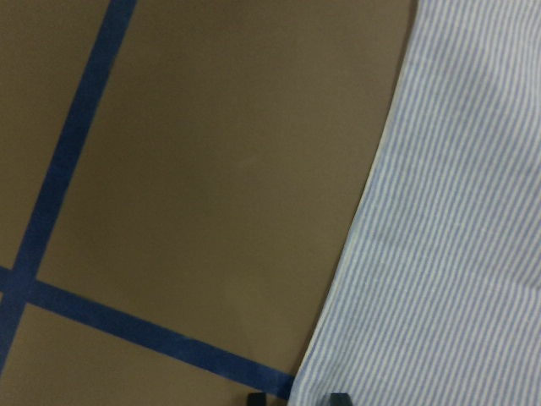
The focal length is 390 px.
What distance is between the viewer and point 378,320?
15.0cm

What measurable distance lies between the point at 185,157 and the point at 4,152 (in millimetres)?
71

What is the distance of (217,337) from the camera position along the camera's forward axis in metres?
0.153

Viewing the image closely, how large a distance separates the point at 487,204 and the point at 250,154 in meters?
0.092

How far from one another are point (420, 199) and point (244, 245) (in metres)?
0.070

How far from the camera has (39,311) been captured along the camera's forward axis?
15.3cm

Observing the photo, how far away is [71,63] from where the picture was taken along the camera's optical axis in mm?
153

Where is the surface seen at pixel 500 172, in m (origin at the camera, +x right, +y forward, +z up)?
(0.087, 0.148, 0.012)

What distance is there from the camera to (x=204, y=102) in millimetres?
153

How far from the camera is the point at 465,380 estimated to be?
0.489 ft

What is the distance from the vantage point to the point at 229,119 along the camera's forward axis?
15.3 centimetres

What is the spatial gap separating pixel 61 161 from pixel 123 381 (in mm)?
89

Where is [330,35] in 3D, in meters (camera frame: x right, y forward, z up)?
(0.023, 0.152, 0.066)

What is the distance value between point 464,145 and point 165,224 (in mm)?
119

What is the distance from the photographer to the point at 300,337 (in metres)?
0.153

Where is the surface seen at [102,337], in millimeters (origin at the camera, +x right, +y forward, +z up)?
(-66, 153, -52)

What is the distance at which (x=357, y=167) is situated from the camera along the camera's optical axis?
15.3 centimetres

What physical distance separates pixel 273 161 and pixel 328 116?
0.028m
